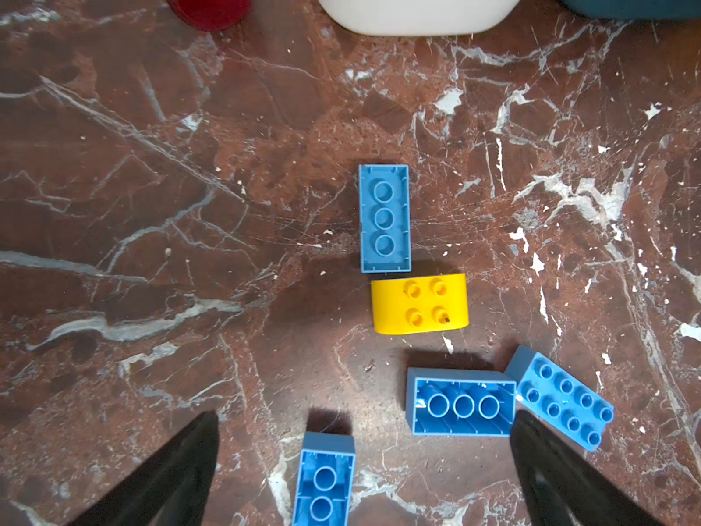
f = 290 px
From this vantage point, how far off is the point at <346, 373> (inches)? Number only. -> 7.7
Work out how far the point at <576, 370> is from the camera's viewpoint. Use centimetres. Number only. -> 20.3
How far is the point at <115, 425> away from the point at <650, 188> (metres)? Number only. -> 0.396
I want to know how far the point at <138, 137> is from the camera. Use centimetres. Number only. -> 19.3
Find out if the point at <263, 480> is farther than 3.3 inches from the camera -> Yes.
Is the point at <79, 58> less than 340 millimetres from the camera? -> Yes.
